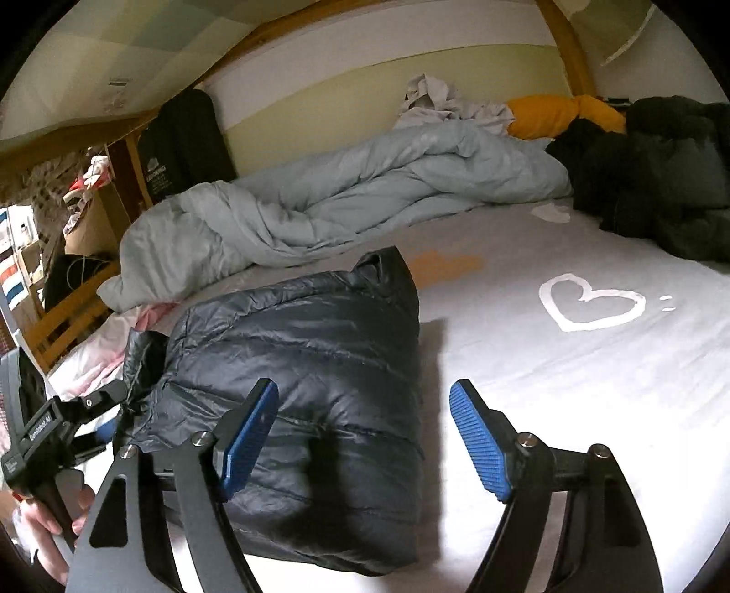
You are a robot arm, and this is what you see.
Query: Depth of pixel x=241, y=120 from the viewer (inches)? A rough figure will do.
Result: 34
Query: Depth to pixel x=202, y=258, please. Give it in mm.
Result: 718
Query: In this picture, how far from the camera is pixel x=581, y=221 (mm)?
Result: 405
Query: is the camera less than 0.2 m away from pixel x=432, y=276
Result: no
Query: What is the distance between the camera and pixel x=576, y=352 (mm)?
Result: 195
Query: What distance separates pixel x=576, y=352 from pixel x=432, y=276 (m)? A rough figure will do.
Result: 0.25
